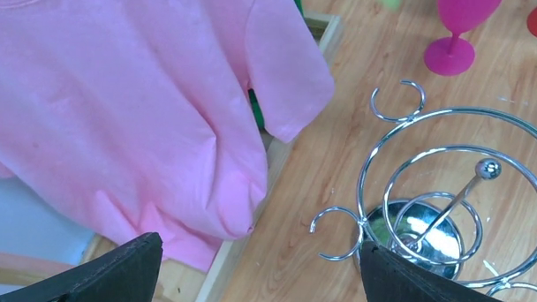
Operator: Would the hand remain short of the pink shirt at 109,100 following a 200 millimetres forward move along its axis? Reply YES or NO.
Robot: YES
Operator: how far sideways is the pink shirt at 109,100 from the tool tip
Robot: 169 millimetres left
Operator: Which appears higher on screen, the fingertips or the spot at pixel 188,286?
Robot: the fingertips
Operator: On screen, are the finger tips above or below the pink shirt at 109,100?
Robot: below
